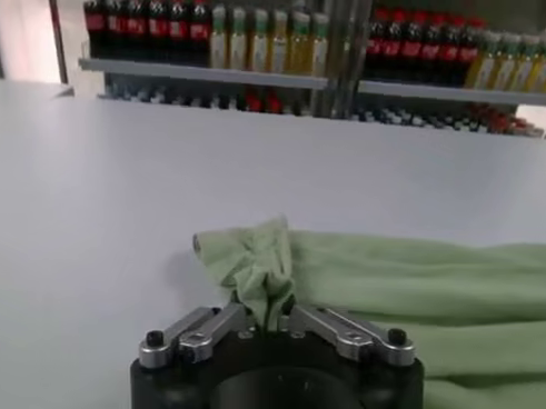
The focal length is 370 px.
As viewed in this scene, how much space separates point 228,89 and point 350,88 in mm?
483

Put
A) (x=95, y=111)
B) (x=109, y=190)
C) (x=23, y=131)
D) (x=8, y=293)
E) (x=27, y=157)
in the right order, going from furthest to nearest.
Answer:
(x=95, y=111) → (x=23, y=131) → (x=27, y=157) → (x=109, y=190) → (x=8, y=293)

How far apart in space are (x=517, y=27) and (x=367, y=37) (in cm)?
57.5

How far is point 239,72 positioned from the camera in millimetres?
1271

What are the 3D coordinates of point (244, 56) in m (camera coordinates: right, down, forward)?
(-0.104, -0.523, 1.297)

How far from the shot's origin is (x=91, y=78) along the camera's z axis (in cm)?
155.5

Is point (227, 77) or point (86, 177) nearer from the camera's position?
point (86, 177)

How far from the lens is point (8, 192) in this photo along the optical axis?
306mm

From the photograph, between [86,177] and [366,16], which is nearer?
[86,177]

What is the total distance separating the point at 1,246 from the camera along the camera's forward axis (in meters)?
0.25

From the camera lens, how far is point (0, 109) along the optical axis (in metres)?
0.49

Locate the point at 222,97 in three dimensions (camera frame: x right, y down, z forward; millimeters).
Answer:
(-199, -422, 1439)

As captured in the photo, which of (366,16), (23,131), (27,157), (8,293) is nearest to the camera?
(8,293)

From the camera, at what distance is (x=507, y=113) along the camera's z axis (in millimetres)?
1476

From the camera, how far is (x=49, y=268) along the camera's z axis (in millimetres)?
236

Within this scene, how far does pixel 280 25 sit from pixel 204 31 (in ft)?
0.87

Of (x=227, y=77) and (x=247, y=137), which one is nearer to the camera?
(x=247, y=137)

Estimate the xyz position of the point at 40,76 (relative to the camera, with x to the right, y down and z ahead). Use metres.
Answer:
(-1.297, -0.717, 1.939)

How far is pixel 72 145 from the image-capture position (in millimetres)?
401

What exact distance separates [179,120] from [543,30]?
1.49 m

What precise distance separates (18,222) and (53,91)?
40.0 centimetres

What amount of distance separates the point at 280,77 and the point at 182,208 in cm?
108.1

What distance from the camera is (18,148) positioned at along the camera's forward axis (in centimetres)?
38.4
